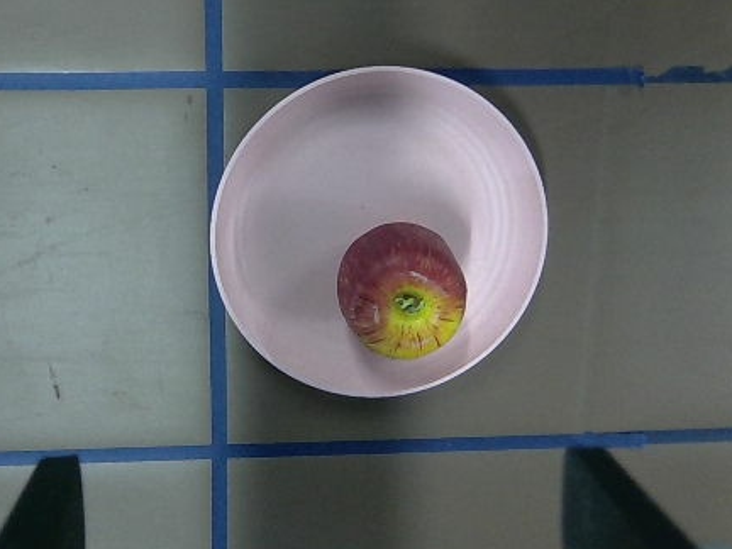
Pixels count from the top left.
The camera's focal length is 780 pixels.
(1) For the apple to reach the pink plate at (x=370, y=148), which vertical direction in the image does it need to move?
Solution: up
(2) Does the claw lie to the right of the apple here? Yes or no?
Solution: no
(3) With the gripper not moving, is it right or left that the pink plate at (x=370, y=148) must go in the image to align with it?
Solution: left
